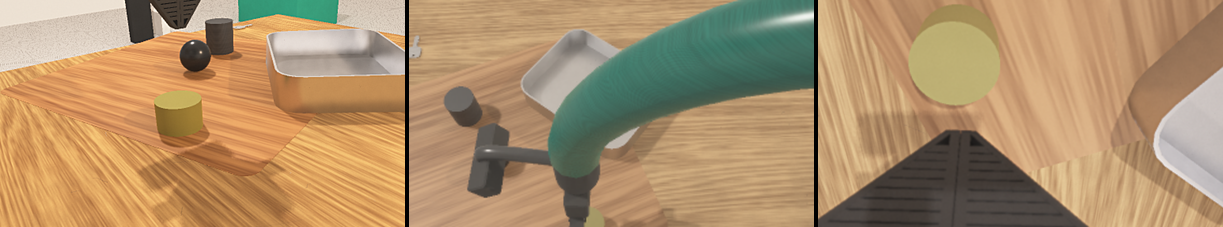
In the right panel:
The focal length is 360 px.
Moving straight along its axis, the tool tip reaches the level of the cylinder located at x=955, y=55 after 0.066 m.
